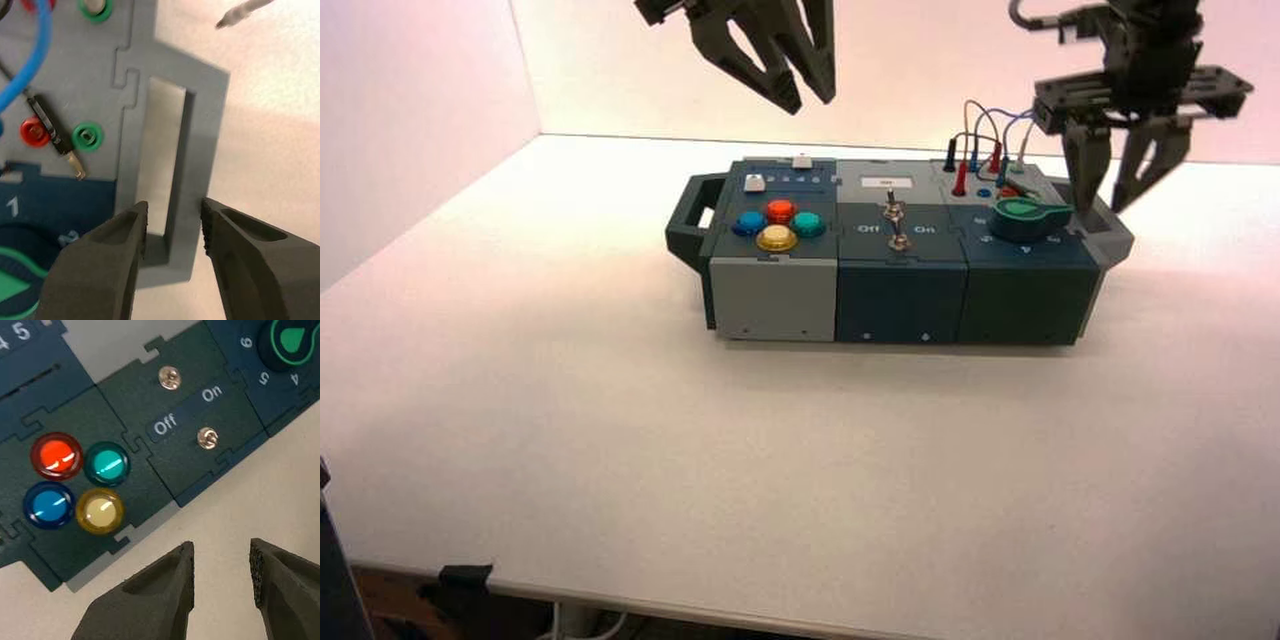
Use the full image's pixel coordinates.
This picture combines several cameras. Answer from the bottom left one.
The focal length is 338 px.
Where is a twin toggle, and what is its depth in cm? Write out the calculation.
Pixel: (168, 378)
Edge pixels: (170, 365), (170, 390)
Apparent size = 390 - 365 = 25 px
Actual size ≈ 1.8 cm
Depth = focal length * actual size / apparent size = 338 * 1.8 / 25 = 24.3 cm
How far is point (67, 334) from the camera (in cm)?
22.4
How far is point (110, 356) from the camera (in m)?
0.24
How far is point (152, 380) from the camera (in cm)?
24.9
